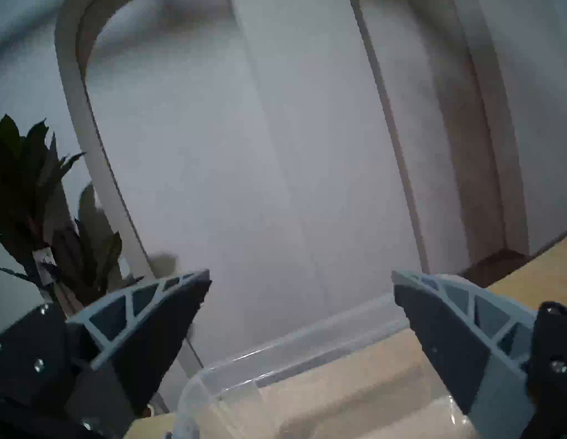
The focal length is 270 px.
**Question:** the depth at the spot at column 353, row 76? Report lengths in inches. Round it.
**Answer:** It's about 45 inches away.

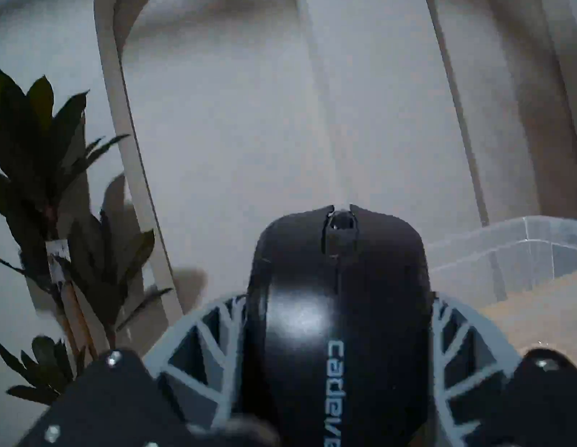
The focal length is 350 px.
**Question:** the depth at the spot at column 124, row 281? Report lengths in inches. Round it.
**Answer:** It's about 48 inches away.

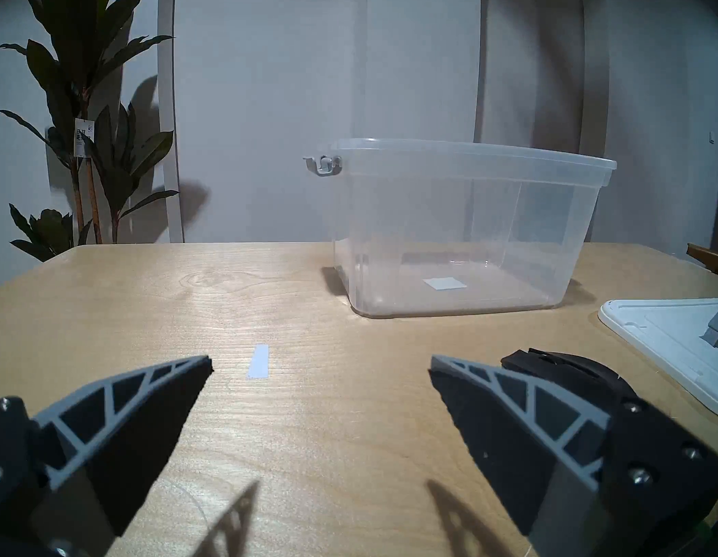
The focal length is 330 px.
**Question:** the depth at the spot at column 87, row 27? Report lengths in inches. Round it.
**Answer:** It's about 29 inches away.

